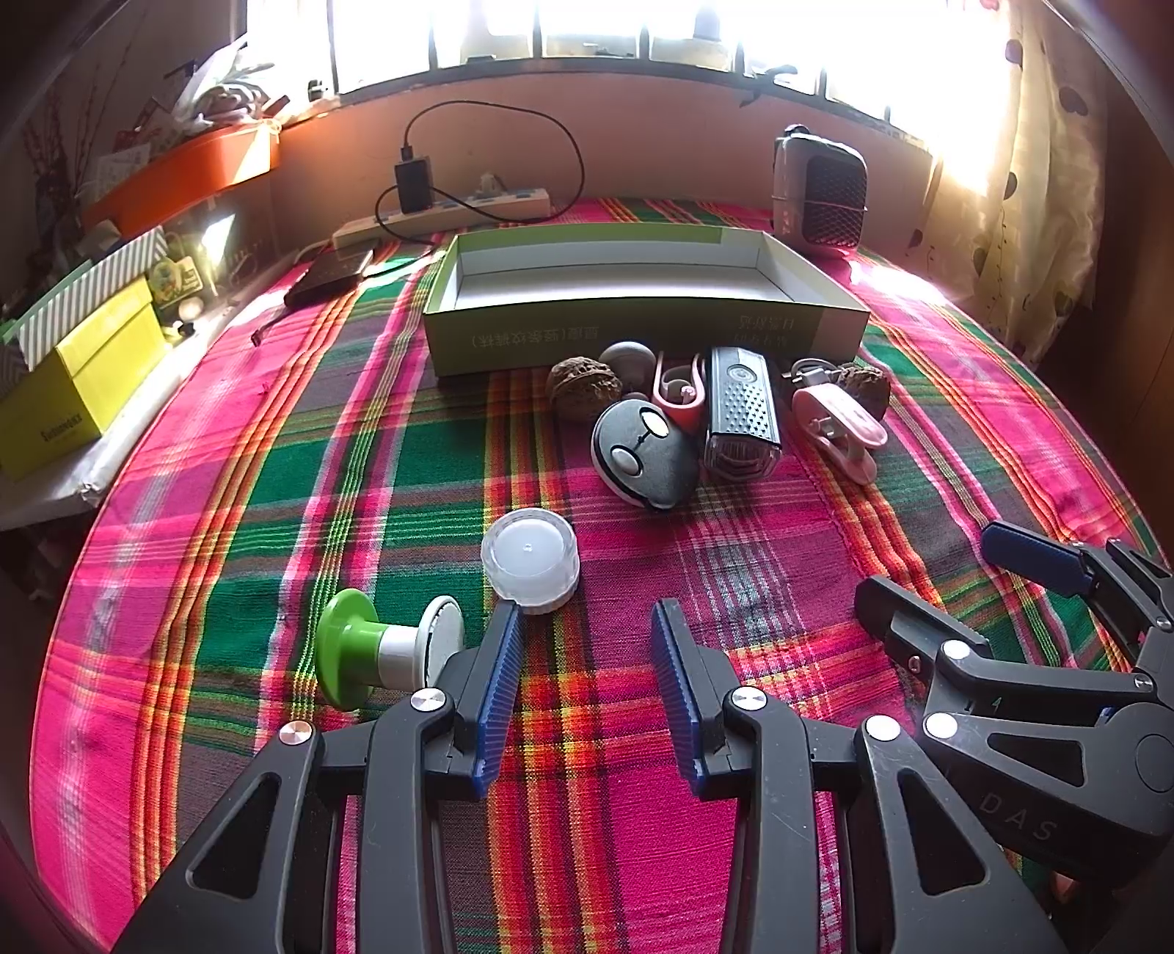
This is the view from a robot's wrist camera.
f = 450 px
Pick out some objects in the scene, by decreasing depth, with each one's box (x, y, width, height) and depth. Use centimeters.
- white power strip: [332, 189, 218, 60], 41.3 cm
- black power adapter: [395, 145, 39, 69], 38.8 cm
- black portable speaker: [772, 125, 95, 130], 32.3 cm
- green cardboard box: [423, 223, 446, 153], 27.2 cm
- pink clip: [652, 352, 54, 82], 18.0 cm
- pink clip: [792, 383, 95, 102], 17.1 cm
- black round case: [591, 398, 109, 113], 14.8 cm
- clear plastic container: [481, 508, 99, 107], 12.3 cm
- green and white knob: [315, 589, 149, 121], 9.4 cm

